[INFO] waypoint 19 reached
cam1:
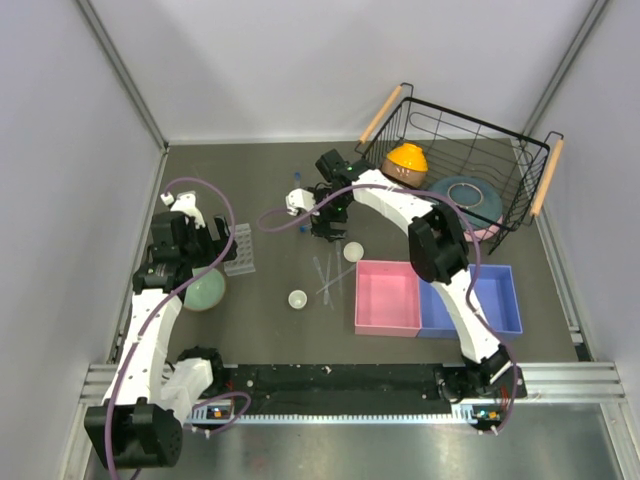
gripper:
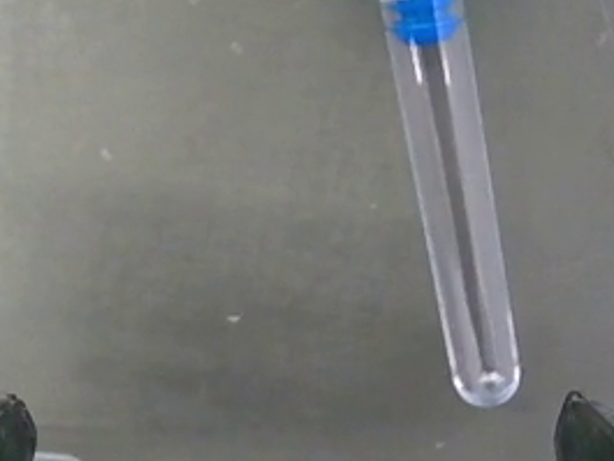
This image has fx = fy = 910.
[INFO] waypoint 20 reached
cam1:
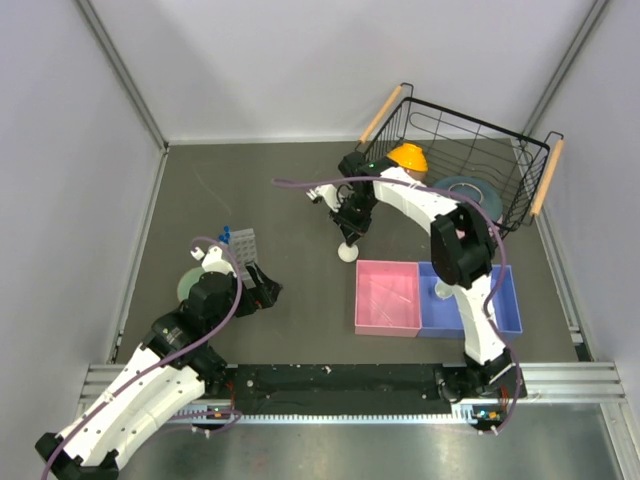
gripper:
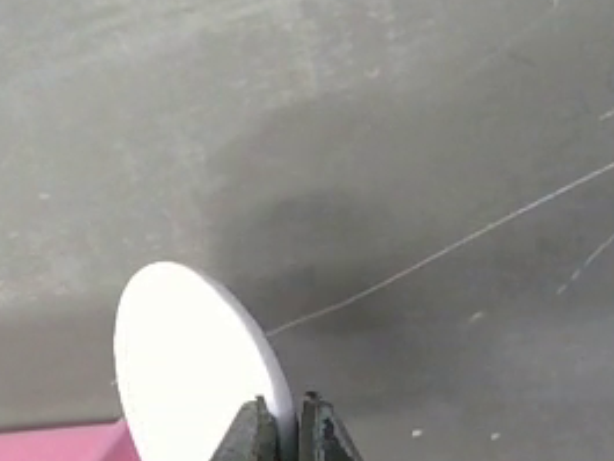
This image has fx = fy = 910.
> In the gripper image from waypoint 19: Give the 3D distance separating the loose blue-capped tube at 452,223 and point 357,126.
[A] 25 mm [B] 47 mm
[A] 25 mm
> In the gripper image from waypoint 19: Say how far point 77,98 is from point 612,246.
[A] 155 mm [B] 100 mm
[B] 100 mm
